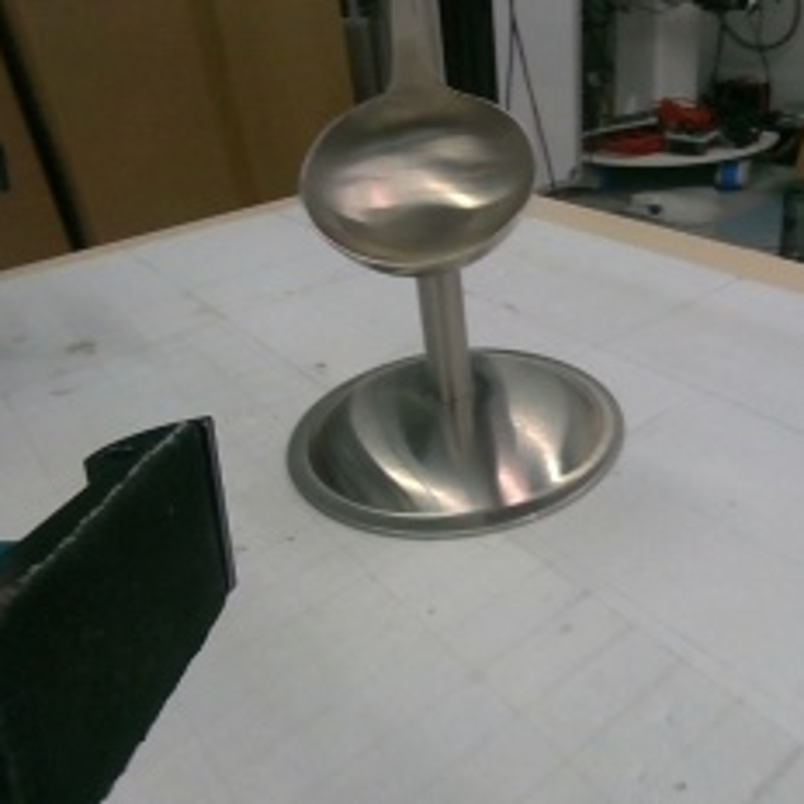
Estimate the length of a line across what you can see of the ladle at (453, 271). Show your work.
Physical size ~ 15.6 cm
Endpoints: (453, 91), (453, 531)
Size in the image = 531 - 91 = 440 px
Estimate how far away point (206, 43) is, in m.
1.84
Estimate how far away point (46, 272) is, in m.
0.57
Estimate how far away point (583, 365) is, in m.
0.38
